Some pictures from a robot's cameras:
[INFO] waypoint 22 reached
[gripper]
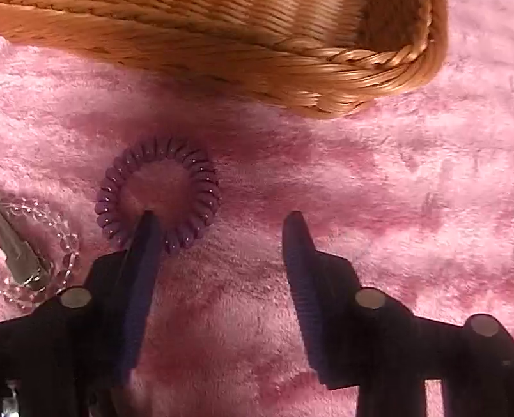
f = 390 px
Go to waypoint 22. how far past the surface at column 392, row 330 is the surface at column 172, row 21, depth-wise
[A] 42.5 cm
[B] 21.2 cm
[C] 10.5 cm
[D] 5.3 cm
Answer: [D]
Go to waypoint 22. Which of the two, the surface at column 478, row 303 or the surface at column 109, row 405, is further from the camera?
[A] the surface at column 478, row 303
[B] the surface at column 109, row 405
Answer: [A]
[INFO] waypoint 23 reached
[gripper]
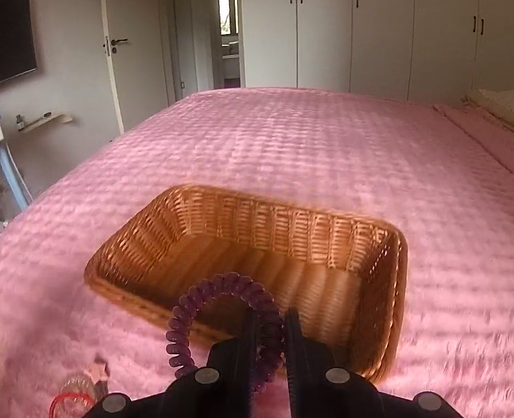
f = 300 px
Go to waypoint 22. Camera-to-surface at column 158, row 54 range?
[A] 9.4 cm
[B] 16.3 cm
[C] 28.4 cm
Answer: [B]
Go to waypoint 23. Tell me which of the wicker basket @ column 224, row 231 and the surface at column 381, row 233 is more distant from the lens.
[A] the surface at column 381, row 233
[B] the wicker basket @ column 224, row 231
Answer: [B]
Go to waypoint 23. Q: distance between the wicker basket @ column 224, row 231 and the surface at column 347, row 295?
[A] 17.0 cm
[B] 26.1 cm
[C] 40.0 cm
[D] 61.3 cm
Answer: [A]
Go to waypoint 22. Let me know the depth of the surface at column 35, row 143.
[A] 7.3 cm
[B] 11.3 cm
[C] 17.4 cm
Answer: [C]
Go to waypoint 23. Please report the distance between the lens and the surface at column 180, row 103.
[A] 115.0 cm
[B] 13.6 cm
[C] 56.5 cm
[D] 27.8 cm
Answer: [A]
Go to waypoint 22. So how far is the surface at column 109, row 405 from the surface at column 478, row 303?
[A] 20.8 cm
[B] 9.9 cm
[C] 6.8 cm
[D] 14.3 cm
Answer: [D]
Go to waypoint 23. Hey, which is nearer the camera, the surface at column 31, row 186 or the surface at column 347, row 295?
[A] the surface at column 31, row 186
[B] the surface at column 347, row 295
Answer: [B]
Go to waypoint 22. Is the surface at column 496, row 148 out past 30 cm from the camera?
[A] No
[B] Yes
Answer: [A]
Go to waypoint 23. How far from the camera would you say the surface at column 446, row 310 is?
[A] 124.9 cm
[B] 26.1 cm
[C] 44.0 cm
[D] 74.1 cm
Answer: [B]
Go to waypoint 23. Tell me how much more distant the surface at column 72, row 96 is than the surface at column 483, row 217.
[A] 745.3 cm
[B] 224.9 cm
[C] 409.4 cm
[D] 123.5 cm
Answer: [D]
